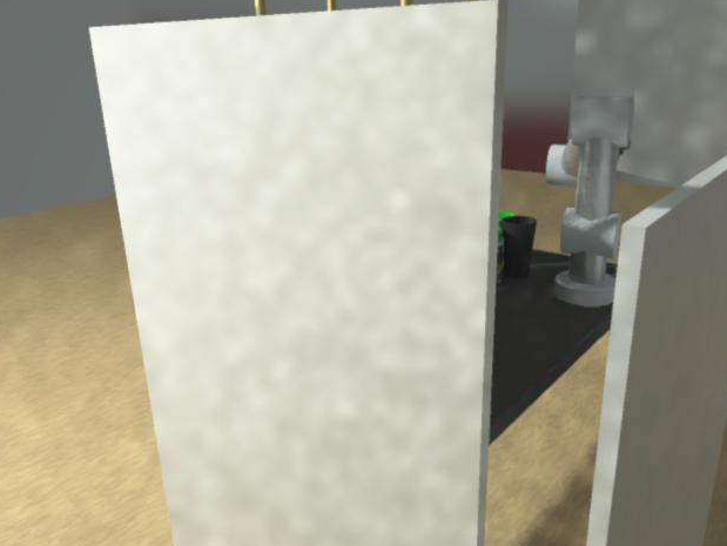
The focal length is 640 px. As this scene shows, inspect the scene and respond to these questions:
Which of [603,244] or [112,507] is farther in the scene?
[112,507]

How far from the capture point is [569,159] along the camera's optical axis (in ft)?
3.97

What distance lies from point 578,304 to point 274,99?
637mm

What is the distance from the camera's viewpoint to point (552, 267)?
131.2 centimetres

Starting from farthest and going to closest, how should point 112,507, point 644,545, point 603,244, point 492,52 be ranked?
1. point 112,507
2. point 603,244
3. point 644,545
4. point 492,52

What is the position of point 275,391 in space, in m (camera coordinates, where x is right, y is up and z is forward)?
(-0.133, -0.179, 0.970)

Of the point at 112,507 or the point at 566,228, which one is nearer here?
the point at 566,228

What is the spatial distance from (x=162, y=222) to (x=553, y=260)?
2.597 feet

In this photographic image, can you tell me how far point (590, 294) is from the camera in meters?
1.10

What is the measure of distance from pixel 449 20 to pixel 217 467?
2.824 ft

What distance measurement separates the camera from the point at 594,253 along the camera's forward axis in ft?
3.60

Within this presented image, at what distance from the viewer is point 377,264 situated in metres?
0.77

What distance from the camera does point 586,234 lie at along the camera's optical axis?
1083mm

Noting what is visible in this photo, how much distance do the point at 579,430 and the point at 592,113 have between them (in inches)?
51.79

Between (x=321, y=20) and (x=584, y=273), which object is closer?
(x=321, y=20)

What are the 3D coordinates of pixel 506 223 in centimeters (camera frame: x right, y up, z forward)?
(27.2, 9.4, 122.0)

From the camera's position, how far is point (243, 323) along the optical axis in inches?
38.30

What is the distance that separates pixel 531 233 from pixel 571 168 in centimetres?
15.0

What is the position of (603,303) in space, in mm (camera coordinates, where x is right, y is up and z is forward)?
(413, -53, 1108)

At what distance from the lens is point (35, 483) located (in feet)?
6.22

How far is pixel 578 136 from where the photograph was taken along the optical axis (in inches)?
42.02

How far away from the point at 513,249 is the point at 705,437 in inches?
18.13

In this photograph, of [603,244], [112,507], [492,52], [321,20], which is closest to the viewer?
[492,52]
